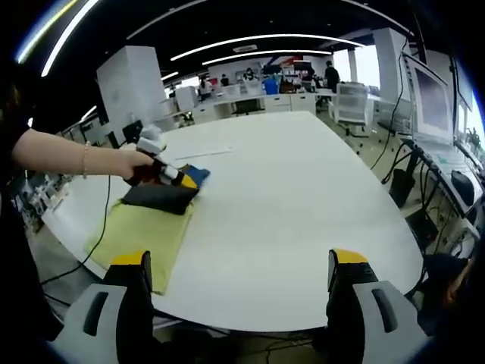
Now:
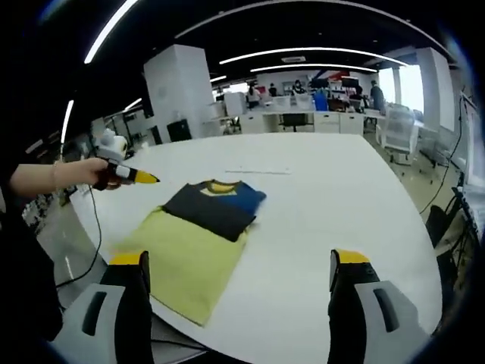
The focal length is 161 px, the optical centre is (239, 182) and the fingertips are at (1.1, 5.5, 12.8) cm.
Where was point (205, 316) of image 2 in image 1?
[164, 285]
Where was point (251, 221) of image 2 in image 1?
[196, 194]
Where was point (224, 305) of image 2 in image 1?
[181, 275]
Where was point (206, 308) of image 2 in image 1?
[163, 277]
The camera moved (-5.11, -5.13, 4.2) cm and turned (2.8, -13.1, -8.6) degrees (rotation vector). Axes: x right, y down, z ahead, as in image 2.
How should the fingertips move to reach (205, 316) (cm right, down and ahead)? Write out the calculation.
In image 1: (164, 285)
Lens distortion: too large to triangulate
Estimated depth ~ 20.0 cm
Right of the camera ~ -5.9 cm
Down from the camera ~ 23.2 cm
From the fingertips = (right, down, depth) - fingertips = (-5.9, 23.2, 20.0) - (1.1, 5.5, 12.8) = (-7.0, 17.7, 7.2) cm
Between the fingers? no
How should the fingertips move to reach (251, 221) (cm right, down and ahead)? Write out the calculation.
In image 1: (196, 194)
Lens distortion: small
Without the rotation = (196, 194) rotated by (-2.8, 13.1, 8.6) degrees = (232, 198)
Parallax in y = 198 - 221 = -23 px
Pixels from centre = 198 - 182 = 16 px
Depth = (focal length * move down - pixels from centre * move ahead) / parallax = (161 * (-5.13) - 16 * 4.2) / (-23) = (-825.93 - 67.2) / (-23) = -893.13 / (-23) = 38.8 cm
Right of the camera ~ 3.1 cm
Down from the camera ~ 9.5 cm
From the fingertips = (right, down, depth) - fingertips = (3.1, 9.5, 38.8) - (1.1, 5.5, 12.8) = (2.0, 4.0, 26.0) cm
Between the fingers? no
